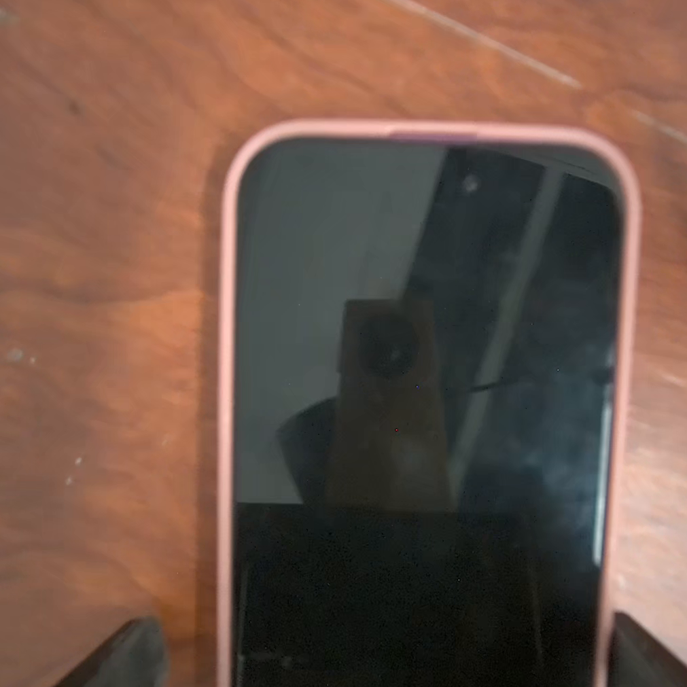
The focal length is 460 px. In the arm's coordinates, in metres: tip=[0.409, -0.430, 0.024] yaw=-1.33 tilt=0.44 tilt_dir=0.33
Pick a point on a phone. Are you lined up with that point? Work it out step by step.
Phone: at (430, 377)
Where the gripper would land: (380, 629)
Offset right in the picture ≈ 0.010 m
Offset up in the picture ≈ 0.049 m
Picture right, in the arm's axes = (cos(yaw), sin(yaw)) = (cos(-1.33), sin(-1.33)) = (0.238, -0.971)
Picture up, in the arm's axes = (-sin(yaw), cos(yaw)) = (0.971, 0.238)
Move = offset right · picture right + offset up · picture up = 0.010 · (0.238, -0.971) + 0.049 · (0.971, 0.238) = (0.050, 0.002) m
New position = tip + move = (0.409, -0.430) + (0.050, 0.002) = (0.459, -0.428) m
Length of the move = √(0.050² + 0.002²) = 0.050 m
Lined up (within 0.02 m)? 0.050 ≥ 0.02, so no
